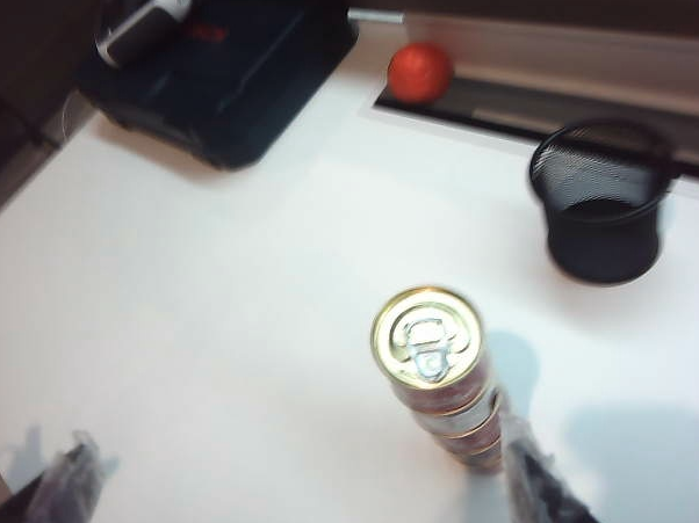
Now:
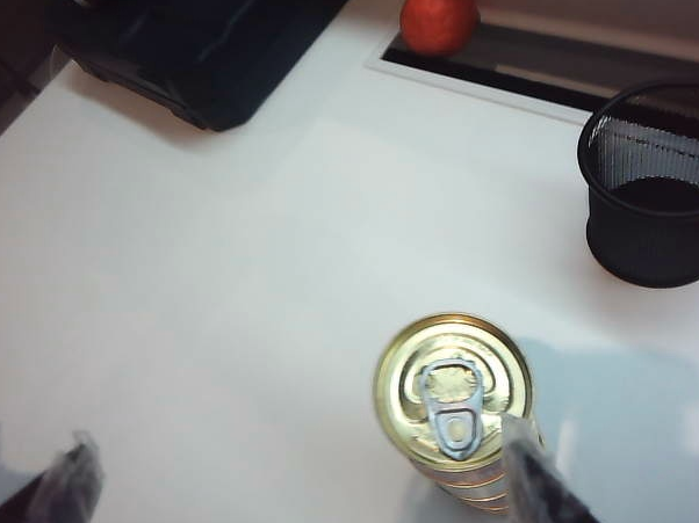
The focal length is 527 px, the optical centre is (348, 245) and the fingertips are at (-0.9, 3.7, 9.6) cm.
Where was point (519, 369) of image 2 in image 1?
[475, 323]
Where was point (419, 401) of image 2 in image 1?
[404, 346]
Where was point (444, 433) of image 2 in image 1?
[421, 366]
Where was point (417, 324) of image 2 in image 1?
[402, 294]
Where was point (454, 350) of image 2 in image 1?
[429, 311]
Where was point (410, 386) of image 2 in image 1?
[397, 337]
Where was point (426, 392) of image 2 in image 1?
[409, 340]
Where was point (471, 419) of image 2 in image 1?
[441, 356]
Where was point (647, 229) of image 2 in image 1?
[585, 234]
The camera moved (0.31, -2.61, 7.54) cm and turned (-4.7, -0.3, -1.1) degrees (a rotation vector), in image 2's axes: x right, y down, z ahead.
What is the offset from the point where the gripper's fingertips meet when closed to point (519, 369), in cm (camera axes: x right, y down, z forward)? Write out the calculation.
Match in image 1: (475, 323)
Lens distortion: small
Without the rotation = (475, 323) rotated by (4.7, 0.3, 1.1) degrees = (476, 282)
Disparity in y = 282 - 369 = -87 px
Pixels from centre = 282 - 245 = 37 px
Depth = (focal length * move down - pixels from centre * move ahead) / disparity = (527 * (-2.61) - 37 * 7.54) / (-87) = (-1375.47 - 278.98) / (-87) = -1654.45 / (-87) = 19.0 cm
Right of the camera = (x - centre x) * depth / focal length = (519 - 348) * 19.0 / 527 = 6.2 cm
Down from the camera = (y - centre y) * depth / focal length = (369 - 245) * 19.0 / 527 = 4.5 cm
Offset = (right, down, depth) - fingertips = (6.2, 4.5, 19.0) - (-0.9, 3.7, 9.6) = (7.1, 0.8, 9.4) cm
If I closed now, would that point be between the fingertips? no
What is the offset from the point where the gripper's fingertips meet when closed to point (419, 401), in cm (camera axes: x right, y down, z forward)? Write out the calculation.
Match in image 1: (404, 346)
Lens distortion: small
Without the rotation = (404, 346) rotated by (4.7, 0.3, 1.1) degrees = (405, 303)
Disparity in y = 303 - 401 = -98 px
Pixels from centre = 303 - 245 = 58 px
Depth = (focal length * move down - pixels from centre * move ahead) / disparity = (527 * (-2.61) - 58 * 7.54) / (-98) = (-1375.47 - 437.32) / (-98) = -1812.79 / (-98) = 18.5 cm
Right of the camera = (x - centre x) * depth / focal length = (419 - 348) * 18.5 / 527 = 2.5 cm
Down from the camera = (y - centre y) * depth / focal length = (401 - 245) * 18.5 / 527 = 5.5 cm
Offset = (right, down, depth) - fingertips = (2.5, 5.5, 18.5) - (-0.9, 3.7, 9.6) = (3.4, 1.8, 8.9) cm
If I closed now, would that point be between the fingertips? no
